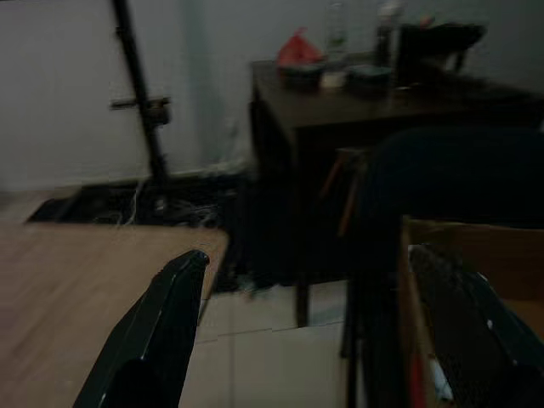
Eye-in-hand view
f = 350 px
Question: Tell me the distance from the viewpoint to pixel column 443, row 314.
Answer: 0.089 metres.

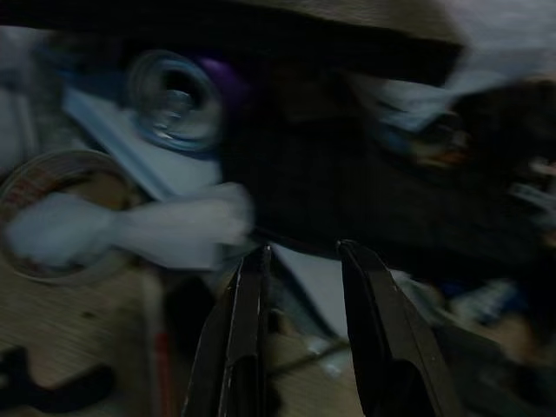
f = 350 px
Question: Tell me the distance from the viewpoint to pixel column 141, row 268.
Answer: 0.226 metres.

